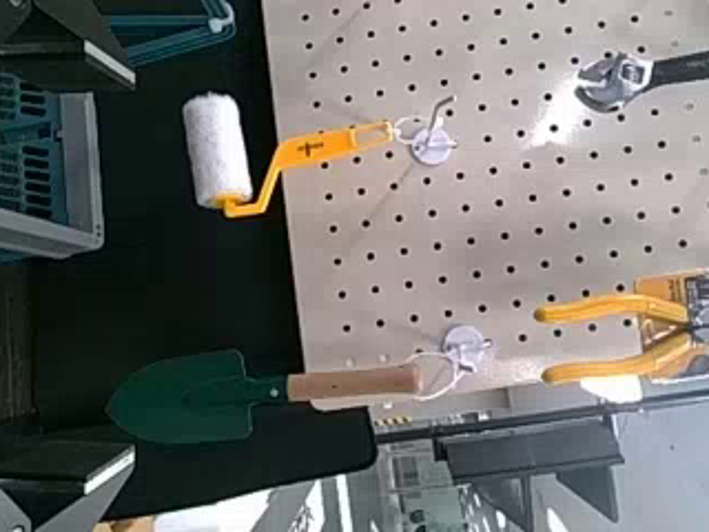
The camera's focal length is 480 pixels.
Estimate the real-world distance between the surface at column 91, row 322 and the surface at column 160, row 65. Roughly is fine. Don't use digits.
Twenty-five centimetres

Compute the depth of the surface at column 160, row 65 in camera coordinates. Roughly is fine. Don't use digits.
Forty-six centimetres

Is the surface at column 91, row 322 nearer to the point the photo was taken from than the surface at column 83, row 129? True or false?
False

